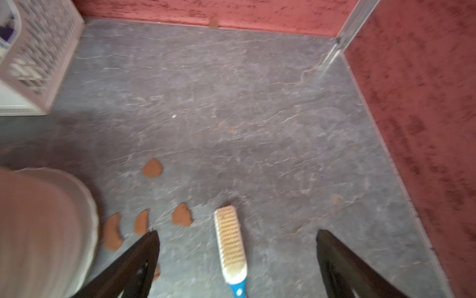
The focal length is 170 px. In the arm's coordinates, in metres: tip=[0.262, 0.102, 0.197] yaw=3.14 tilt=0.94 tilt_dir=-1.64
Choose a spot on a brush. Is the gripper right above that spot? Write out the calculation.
Brush: pixel (230, 242)
Where the gripper would land: (229, 240)
Error right in the picture ~ 0.002 m
Error up in the picture ~ -0.003 m
Picture right, in the arm's axes = (cos(yaw), sin(yaw)) = (cos(3.14), sin(3.14)) = (-1.000, 0.002)
Picture up, in the arm's axes = (-sin(yaw), cos(yaw)) = (-0.002, -1.000)
Move = error right * picture right + error up * picture up = 0.002 * (-1.000, 0.002) + (-0.003) * (-0.002, -1.000) = (-0.002, 0.003) m
Goal = tip + move = (0.262, 0.102) + (-0.002, 0.003) = (0.260, 0.105) m
Length of the move = sqrt((-0.002)**2 + 0.003**2) = 0.004 m
Lined up (within 0.02 m)? 0.004 < 0.02, so yes
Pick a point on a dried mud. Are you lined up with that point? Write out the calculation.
Dried mud: pixel (182, 214)
Where the gripper would land: (229, 240)
Error right in the picture ~ -0.074 m
Error up in the picture ~ 0.034 m
Picture right, in the arm's axes = (cos(yaw), sin(yaw)) = (cos(3.14), sin(3.14)) = (-1.000, 0.002)
Picture up, in the arm's axes = (-sin(yaw), cos(yaw)) = (-0.002, -1.000)
Move = error right * picture right + error up * picture up = -0.074 * (-1.000, 0.002) + 0.034 * (-0.002, -1.000) = (0.074, -0.034) m
Goal = tip + move = (0.262, 0.102) + (0.074, -0.034) = (0.336, 0.068) m
Length of the move = sqrt(0.074**2 + (-0.034)**2) = 0.081 m
Lined up (within 0.02 m)? 0.081 >= 0.02, so no
